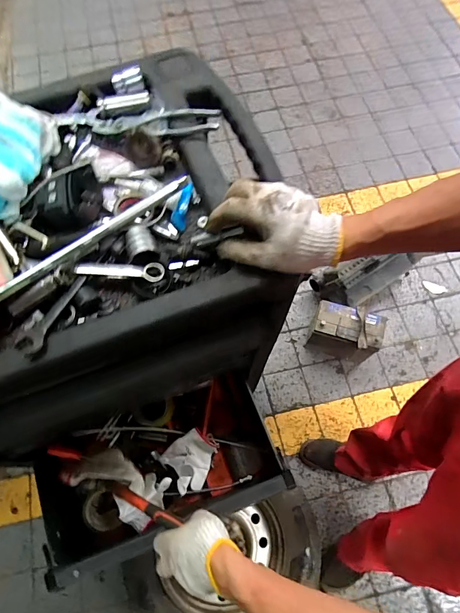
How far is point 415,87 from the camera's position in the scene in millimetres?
2043

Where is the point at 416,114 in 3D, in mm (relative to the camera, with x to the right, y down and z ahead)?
(948, -969, 1942)

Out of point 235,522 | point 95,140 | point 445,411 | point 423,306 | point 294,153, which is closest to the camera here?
point 95,140

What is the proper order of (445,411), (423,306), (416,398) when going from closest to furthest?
(445,411)
(416,398)
(423,306)

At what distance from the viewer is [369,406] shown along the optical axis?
1.34 meters

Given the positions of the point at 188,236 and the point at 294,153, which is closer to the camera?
the point at 188,236

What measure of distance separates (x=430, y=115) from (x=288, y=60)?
0.85m

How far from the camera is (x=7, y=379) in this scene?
401 mm

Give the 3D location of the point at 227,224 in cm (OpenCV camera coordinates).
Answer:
(-0.4, -10.1, 45.5)

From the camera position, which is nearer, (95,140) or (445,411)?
(95,140)

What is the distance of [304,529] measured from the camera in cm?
103.8

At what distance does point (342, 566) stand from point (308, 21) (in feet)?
9.28

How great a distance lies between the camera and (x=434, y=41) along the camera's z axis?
214.1 centimetres

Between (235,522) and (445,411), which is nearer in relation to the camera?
(445,411)

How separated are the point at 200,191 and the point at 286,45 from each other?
2.21 meters

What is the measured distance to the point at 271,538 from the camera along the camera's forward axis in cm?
101.5

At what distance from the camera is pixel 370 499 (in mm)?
1214

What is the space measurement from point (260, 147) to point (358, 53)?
6.937 ft

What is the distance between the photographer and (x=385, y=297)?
1531mm

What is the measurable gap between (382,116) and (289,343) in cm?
136.6

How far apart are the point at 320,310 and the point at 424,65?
5.606 ft

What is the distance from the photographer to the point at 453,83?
203.4cm

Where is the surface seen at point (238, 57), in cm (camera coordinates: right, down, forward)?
(4.4, -142.2, 217.3)
